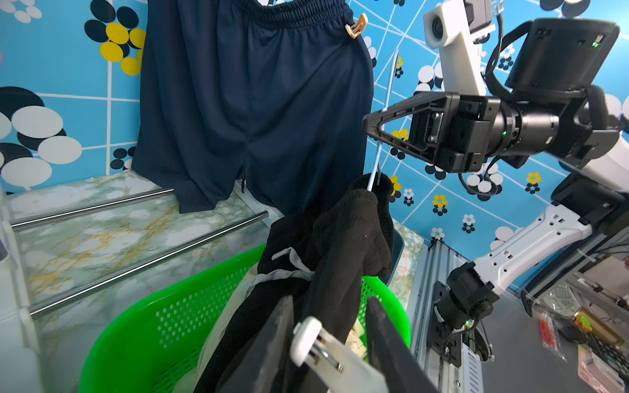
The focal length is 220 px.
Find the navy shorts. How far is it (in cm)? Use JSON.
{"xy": [256, 89], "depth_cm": 40.4}
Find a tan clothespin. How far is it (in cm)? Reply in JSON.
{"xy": [357, 28], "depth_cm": 32.3}
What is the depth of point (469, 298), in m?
0.448
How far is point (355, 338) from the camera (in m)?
0.378
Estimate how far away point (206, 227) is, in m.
0.498
